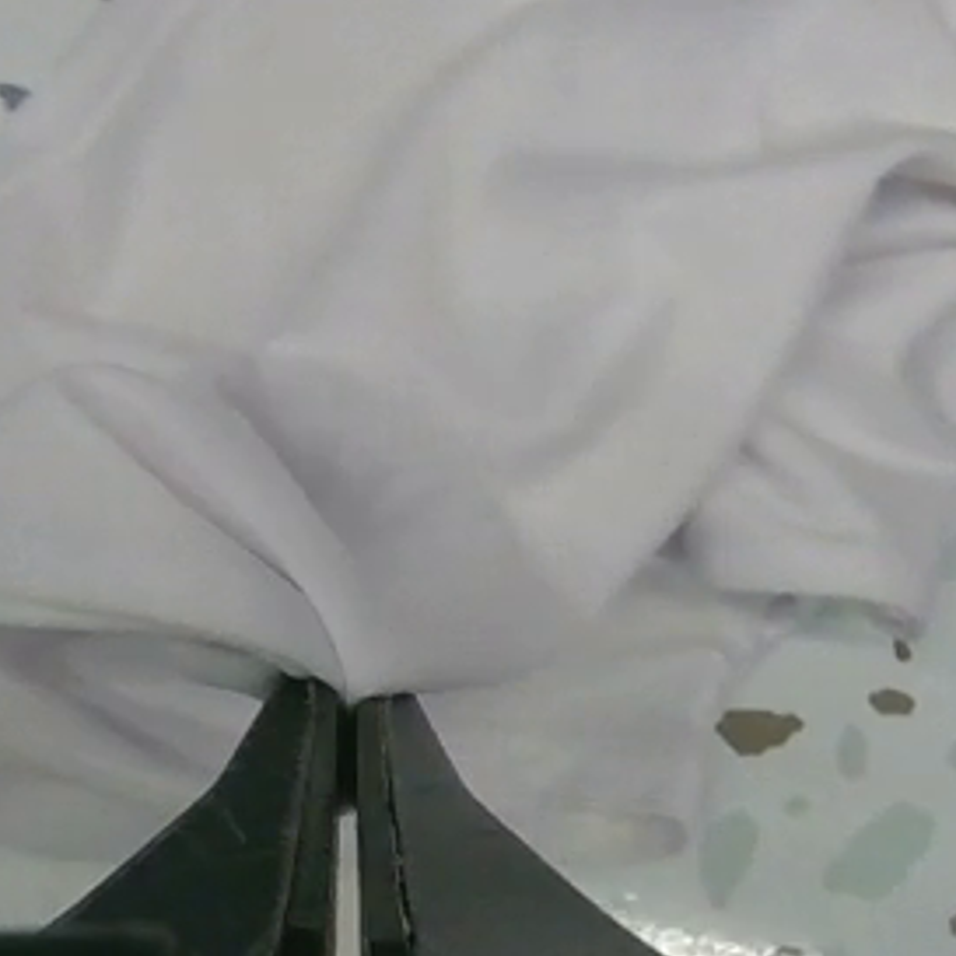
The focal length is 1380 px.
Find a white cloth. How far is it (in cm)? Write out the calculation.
Location: (485, 292)
Edge pixels: (60, 77), (682, 807)
Apparent span = sqrt((682 - 60)^2 + (807 - 77)^2) = 959 px
True span ≈ 21.4 cm
Distance = focal length * true span / apparent span = 1380 * 21.4 / 959 = 30.8 cm
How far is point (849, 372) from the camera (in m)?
0.297
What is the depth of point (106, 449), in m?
0.255
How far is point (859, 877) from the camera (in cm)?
31.4
